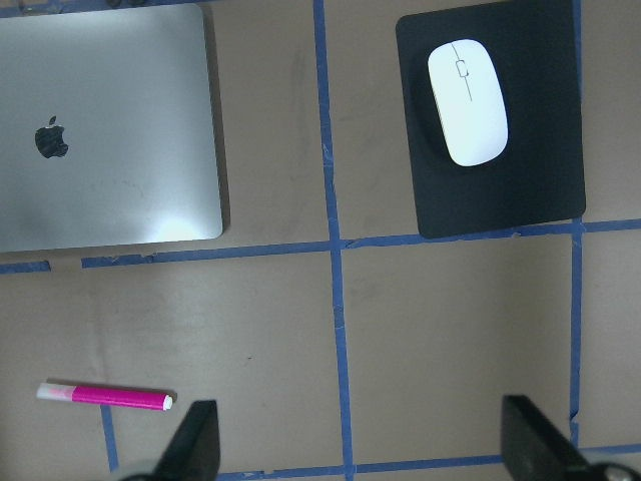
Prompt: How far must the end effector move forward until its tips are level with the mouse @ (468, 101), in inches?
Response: 10.5 in

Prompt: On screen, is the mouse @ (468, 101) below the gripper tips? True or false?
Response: false

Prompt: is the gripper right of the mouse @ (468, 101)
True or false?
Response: false

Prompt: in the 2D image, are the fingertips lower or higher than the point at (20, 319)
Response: lower

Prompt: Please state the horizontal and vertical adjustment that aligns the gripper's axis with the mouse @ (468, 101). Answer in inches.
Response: right: 4.6 in, up: 6.2 in

